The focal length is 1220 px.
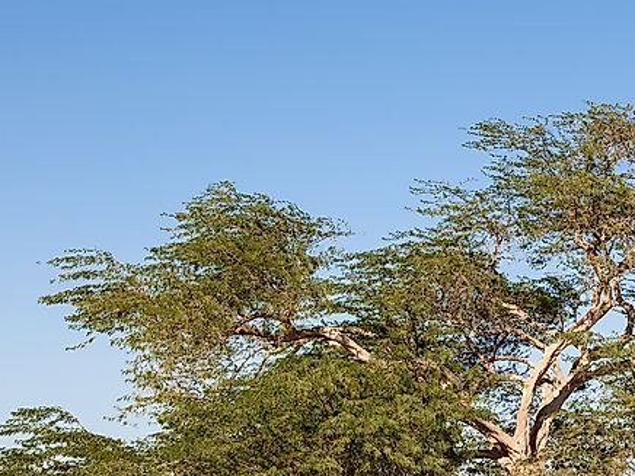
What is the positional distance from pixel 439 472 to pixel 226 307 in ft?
18.2

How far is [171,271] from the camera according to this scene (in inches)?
983

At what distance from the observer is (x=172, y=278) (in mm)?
24664

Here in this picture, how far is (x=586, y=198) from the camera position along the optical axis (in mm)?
22242

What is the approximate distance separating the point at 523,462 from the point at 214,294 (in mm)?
6834

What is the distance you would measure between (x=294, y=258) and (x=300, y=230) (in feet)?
2.13

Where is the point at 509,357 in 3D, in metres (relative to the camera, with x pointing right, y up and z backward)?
(3.81, -2.38, -23.95)

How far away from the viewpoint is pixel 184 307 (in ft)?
77.9

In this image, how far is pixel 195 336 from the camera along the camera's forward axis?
2397 cm

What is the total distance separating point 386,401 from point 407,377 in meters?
0.98

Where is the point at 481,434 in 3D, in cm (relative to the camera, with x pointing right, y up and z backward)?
(314, -379, -2314)

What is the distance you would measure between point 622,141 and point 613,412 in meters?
5.20

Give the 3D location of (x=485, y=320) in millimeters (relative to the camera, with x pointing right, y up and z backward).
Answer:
(3309, -1636, -23782)

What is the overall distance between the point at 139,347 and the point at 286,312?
290 cm

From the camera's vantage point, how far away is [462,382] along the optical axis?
23.0 metres

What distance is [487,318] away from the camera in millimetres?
23827

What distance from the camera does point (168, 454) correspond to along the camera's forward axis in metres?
21.7

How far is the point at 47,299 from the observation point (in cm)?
2590
